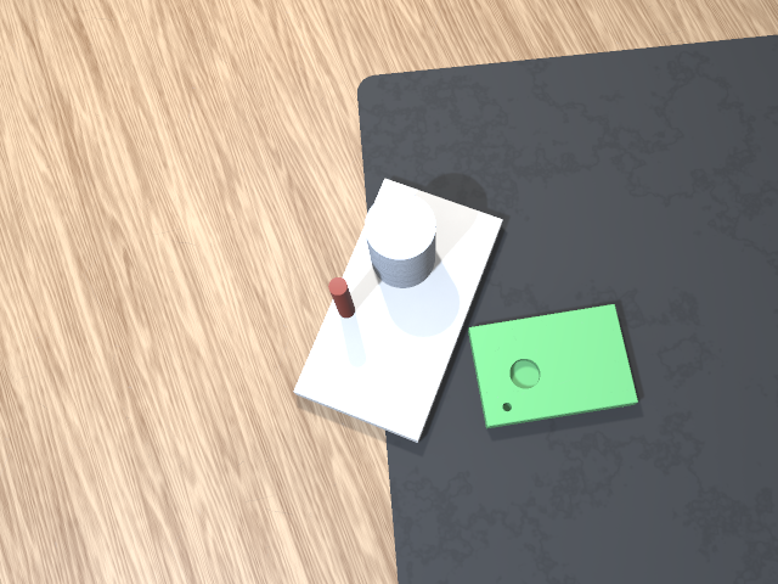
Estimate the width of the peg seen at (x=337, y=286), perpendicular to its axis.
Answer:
12 mm
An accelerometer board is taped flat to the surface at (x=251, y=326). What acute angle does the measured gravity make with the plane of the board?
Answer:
90 deg
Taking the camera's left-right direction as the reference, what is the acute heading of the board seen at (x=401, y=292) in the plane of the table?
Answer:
68 deg
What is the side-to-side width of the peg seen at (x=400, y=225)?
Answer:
44 mm
